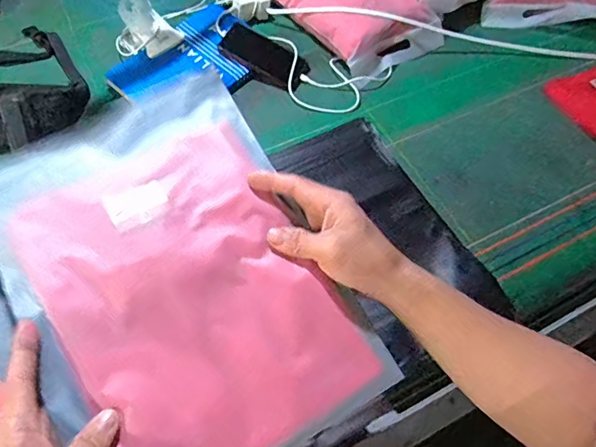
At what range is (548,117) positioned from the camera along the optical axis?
84.2 centimetres

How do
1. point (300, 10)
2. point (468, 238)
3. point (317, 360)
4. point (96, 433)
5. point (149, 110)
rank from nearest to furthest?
1. point (96, 433)
2. point (317, 360)
3. point (149, 110)
4. point (468, 238)
5. point (300, 10)

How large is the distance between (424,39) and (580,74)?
0.341 meters

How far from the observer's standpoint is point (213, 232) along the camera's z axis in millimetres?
395

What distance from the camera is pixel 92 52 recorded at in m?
0.849

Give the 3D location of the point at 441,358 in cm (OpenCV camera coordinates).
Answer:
(12.6, 12.1, 43.1)

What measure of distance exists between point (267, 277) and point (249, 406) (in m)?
0.103

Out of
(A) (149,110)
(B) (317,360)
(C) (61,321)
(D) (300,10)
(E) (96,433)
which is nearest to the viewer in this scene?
(E) (96,433)

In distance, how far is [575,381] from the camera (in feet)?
1.340

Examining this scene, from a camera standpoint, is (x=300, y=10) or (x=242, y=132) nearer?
(x=242, y=132)

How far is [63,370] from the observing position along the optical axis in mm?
332

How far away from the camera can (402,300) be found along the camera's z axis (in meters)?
0.407

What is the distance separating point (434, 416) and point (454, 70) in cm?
66.1

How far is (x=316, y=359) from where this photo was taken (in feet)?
1.260

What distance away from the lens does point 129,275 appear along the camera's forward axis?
1.192ft

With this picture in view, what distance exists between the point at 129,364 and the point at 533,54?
0.974 meters

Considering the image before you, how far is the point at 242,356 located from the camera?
36.5 cm

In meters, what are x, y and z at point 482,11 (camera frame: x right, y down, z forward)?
(0.387, -0.452, 1.016)

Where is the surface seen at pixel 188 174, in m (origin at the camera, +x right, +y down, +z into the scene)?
(-0.103, -0.046, 0.418)

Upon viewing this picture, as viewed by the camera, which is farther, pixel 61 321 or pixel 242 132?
pixel 242 132

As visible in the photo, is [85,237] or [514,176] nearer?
[85,237]

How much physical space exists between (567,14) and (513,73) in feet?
0.524

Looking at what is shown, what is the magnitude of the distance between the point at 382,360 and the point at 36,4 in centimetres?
99.4
